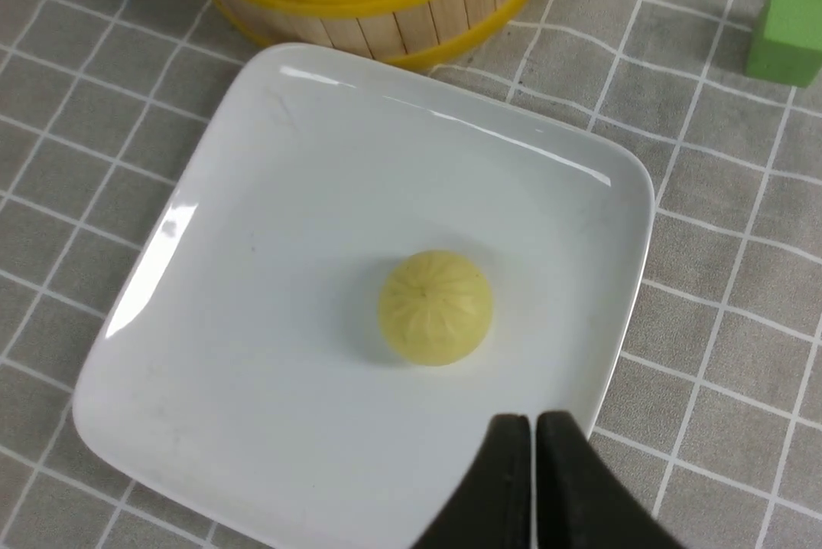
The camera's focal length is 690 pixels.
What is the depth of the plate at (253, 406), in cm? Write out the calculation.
Physical size ≈ 24.7 cm
Edges: (151, 235), (600, 402)
Apparent size = √((600 - 151)² + (402 - 235)²) = 479 px
Depth = focal length × physical size / apparent size = 690 × 24.7 / 479 = 35.6 cm
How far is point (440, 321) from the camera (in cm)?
31.4
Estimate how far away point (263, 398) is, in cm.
34.8
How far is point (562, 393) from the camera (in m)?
0.34
